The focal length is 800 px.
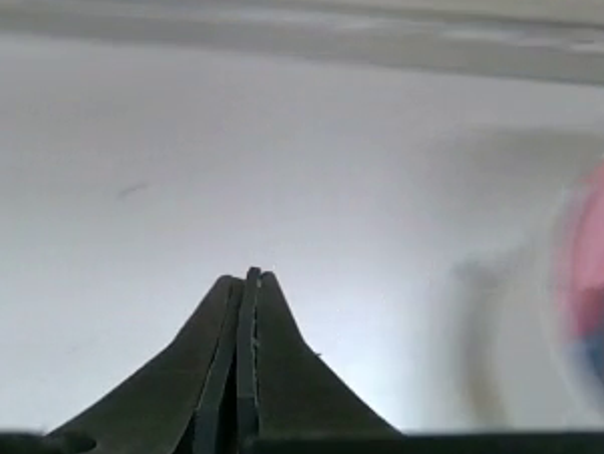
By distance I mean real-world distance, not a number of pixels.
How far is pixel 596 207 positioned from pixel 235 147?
0.568 ft

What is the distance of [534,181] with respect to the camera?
40.0 cm

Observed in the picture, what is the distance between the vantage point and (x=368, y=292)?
0.361 meters

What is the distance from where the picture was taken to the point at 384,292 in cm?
36.2

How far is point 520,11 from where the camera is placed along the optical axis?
46.0cm

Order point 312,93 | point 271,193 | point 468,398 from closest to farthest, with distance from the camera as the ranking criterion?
point 468,398 < point 271,193 < point 312,93

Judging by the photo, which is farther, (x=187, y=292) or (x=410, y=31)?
(x=410, y=31)

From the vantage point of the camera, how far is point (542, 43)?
18.00 inches

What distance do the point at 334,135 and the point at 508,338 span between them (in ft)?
0.443

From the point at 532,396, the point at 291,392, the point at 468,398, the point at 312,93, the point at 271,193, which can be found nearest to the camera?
the point at 291,392

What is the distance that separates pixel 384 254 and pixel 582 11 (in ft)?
0.681

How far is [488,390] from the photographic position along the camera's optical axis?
35.0 cm

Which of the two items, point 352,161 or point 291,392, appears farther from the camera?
point 352,161

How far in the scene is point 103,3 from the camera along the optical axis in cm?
40.8

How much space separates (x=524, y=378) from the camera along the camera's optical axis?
30.3 centimetres

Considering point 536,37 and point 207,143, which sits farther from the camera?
point 536,37

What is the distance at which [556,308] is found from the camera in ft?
0.884

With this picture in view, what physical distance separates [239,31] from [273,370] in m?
0.341

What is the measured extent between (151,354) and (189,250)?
0.050 m

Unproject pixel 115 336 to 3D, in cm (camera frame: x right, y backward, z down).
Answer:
(-7.9, -33.4, 4.6)

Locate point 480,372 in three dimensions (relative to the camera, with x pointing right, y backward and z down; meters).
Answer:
(0.078, -0.353, 0.063)

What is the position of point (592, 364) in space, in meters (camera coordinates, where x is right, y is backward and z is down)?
(0.100, -0.279, 0.047)

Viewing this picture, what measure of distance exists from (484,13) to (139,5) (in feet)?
0.652
